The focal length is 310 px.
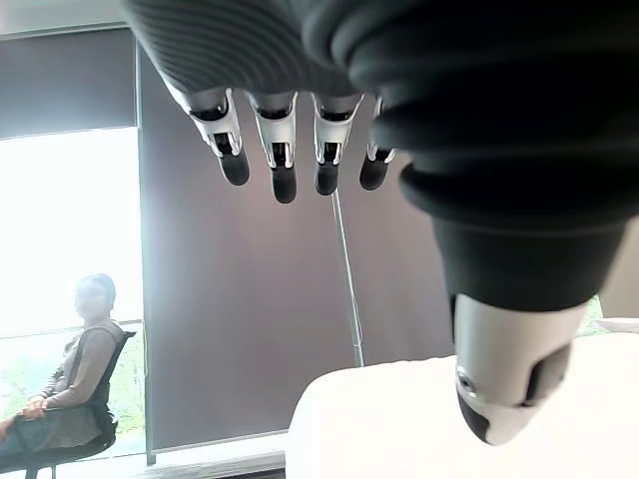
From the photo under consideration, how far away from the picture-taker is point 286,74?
86mm

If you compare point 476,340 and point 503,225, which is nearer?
point 503,225

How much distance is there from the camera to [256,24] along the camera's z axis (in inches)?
2.89

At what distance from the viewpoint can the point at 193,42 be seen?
3.13 inches

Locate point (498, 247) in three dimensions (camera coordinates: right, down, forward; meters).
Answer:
(0.037, -0.002, 0.067)

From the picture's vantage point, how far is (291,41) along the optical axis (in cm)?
7.7

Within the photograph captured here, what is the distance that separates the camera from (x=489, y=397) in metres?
0.09

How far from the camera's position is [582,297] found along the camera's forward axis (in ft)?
0.23

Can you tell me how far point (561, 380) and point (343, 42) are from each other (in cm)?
10.2

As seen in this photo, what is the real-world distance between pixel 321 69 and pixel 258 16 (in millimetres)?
18

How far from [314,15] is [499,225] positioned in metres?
0.06

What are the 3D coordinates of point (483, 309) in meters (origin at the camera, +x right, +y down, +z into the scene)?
(0.039, 0.013, 0.078)

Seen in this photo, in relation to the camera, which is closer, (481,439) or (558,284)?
(558,284)

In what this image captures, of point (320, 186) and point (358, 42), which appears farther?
point (320, 186)

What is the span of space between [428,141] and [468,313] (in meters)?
0.05

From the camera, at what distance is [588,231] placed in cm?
5.9

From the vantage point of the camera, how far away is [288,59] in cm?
8.2

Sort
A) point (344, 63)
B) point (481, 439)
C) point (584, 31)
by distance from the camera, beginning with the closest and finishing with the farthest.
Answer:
point (584, 31) < point (344, 63) < point (481, 439)

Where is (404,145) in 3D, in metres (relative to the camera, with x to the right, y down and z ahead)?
(0.016, -0.024, 0.066)

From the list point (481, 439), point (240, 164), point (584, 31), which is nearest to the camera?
point (584, 31)

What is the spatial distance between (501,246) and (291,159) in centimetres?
13.1

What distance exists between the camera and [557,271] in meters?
0.07

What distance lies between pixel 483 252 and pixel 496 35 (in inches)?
1.60
